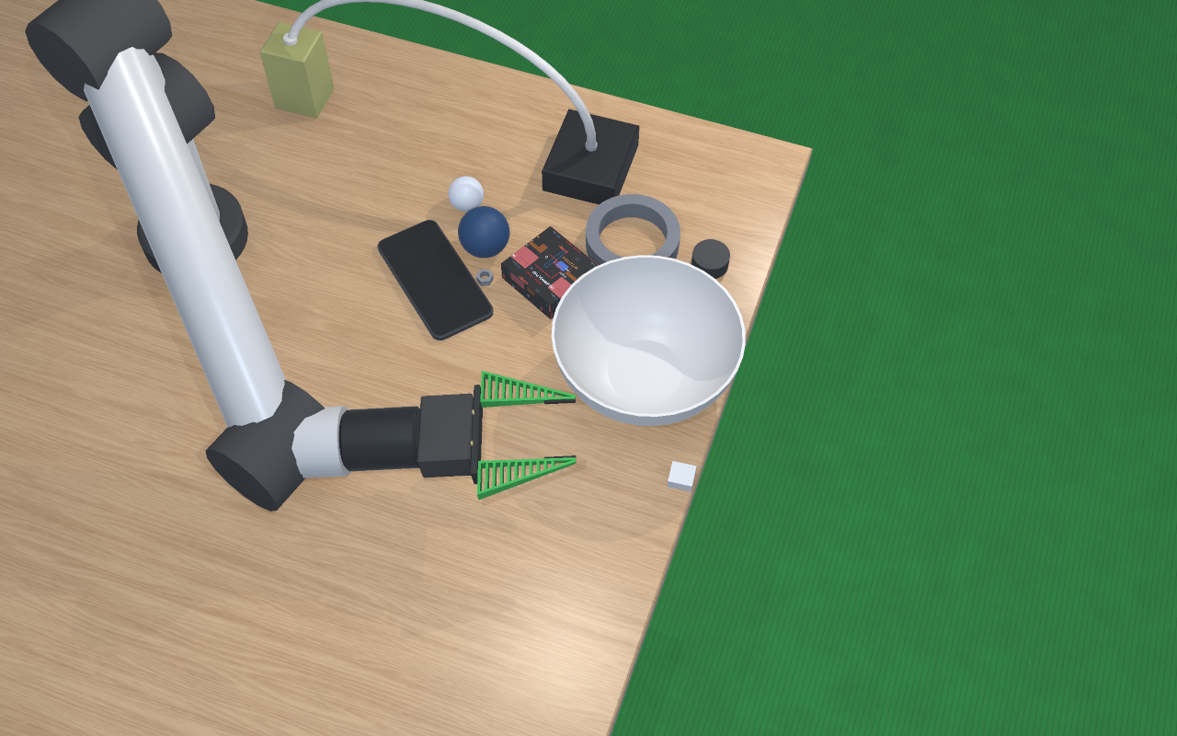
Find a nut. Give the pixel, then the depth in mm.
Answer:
(486, 281), 1421 mm

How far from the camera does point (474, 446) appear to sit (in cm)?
122.7

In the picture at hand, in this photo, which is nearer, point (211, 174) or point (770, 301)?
point (211, 174)

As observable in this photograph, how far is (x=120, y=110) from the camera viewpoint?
3.907 feet

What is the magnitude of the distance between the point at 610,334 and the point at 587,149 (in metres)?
0.236

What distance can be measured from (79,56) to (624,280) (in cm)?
56.5

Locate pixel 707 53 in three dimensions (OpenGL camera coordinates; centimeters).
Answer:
(26.2, 69.0, -287.2)

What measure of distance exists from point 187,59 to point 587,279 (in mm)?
626

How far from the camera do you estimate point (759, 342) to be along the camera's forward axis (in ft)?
8.093

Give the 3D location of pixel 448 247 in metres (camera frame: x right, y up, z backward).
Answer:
(-0.155, 0.133, -1.445)

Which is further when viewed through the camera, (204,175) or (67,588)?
(204,175)

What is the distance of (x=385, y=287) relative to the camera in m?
1.425

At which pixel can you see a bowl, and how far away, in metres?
(647, 339), 1.387 metres

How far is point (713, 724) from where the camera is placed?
2.078 metres

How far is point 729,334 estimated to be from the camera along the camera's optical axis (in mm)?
1340

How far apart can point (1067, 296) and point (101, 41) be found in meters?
1.930

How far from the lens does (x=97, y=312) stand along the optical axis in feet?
4.608

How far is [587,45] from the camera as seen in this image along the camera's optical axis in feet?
9.455

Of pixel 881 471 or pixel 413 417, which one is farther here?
pixel 881 471
